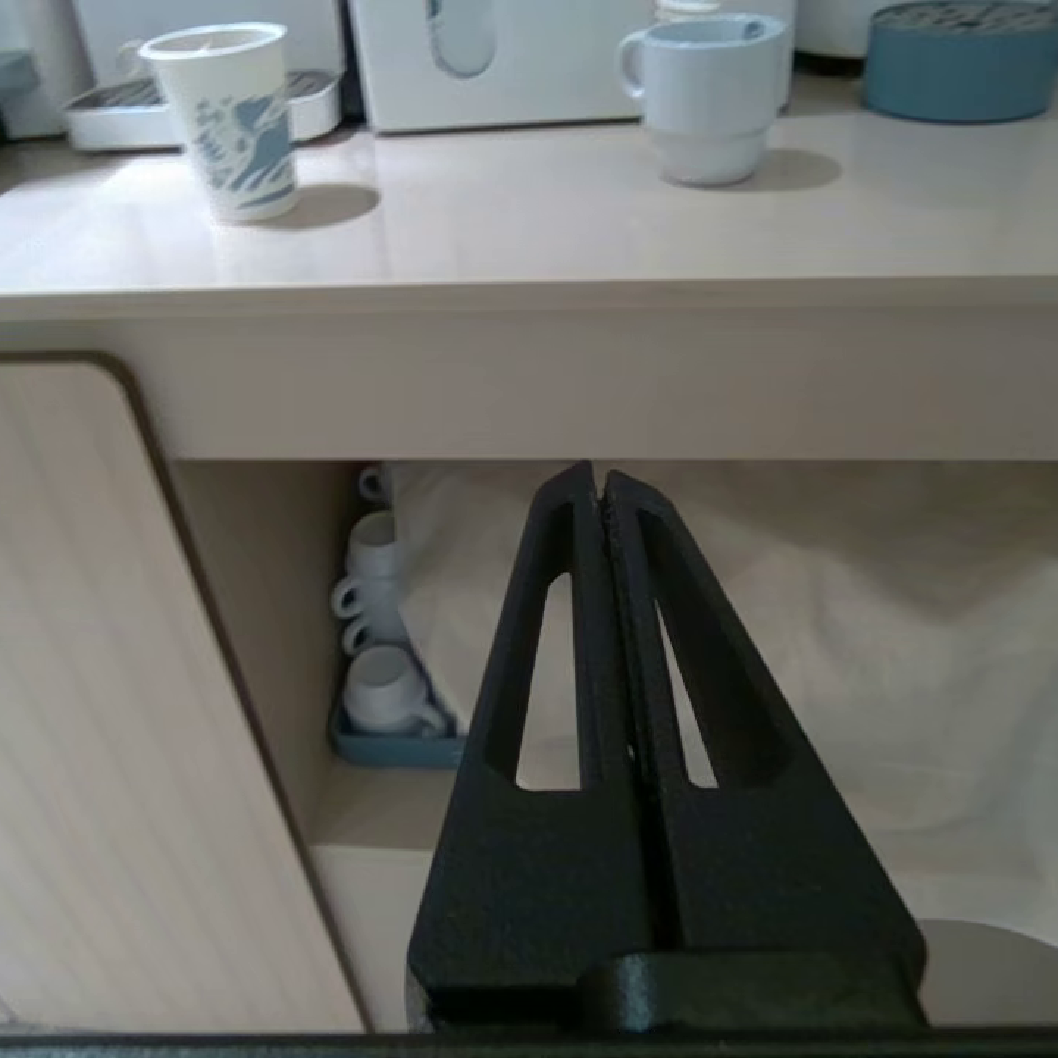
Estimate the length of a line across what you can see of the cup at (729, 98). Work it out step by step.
True size ≈ 7.6 cm
Edge pixels: (645, 111), (785, 90)
Size in the image = sqrt((785 - 645)^2 + (111 - 90)^2) = 142 px
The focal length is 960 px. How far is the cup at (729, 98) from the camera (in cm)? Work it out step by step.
Distance = focal length * true size / size in the image = 960 * 7.6 / 142 = 51.4 cm
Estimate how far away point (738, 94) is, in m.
0.507
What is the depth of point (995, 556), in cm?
70.4
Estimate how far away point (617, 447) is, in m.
0.514
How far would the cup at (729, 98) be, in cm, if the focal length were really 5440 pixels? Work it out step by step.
Distance = focal length * true size / size in the image = 5440 * 7.6 / 142 = 291.2 cm
